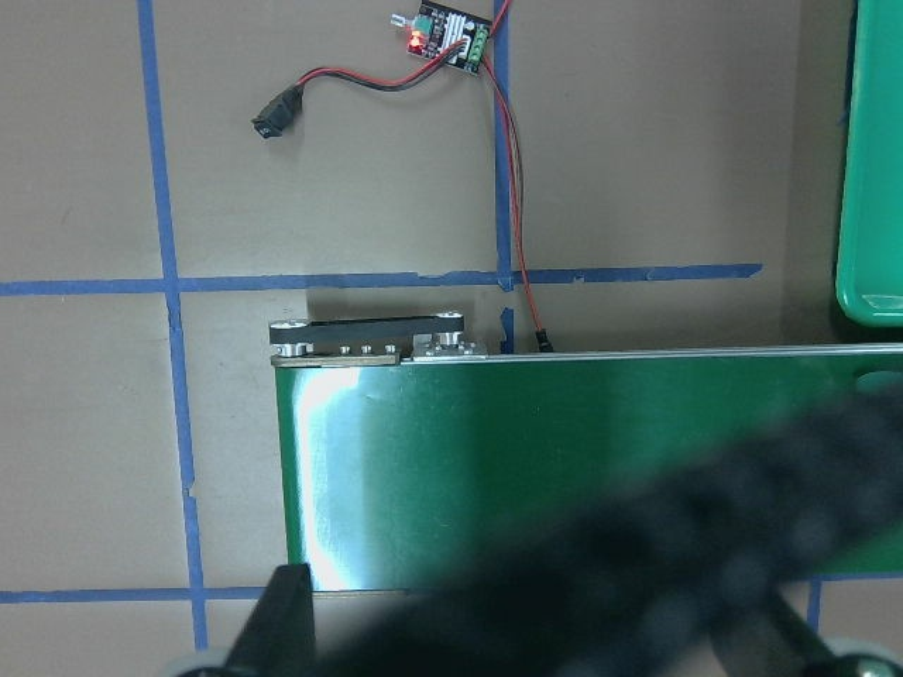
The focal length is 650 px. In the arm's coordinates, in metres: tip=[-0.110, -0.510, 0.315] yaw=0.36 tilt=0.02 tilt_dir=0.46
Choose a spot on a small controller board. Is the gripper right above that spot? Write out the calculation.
Small controller board: at (438, 27)
Going straight down, the gripper lands at: (469, 388)
Gap right in the image ≈ -0.016 m
Gap up in the image ≈ 0.237 m
Image right, in the arm's axes = (cos(yaw), sin(yaw)) = (cos(0.36), sin(0.36)) = (0.936, 0.352)
Image up, in the arm's axes = (-sin(yaw), cos(yaw)) = (-0.352, 0.936)
Move = gap right × image right + gap up × image up = -0.016 × (0.936, 0.352) + 0.237 × (-0.352, 0.936) = (-0.098, 0.216) m
Goal = tip + move = (-0.110, -0.510) + (-0.098, 0.216) = (-0.208, -0.294) m
Length of the move = √((-0.098)² + 0.216²) = 0.237 m
Lined up (within 0.02 m)? 0.237 ≥ 0.02, so no
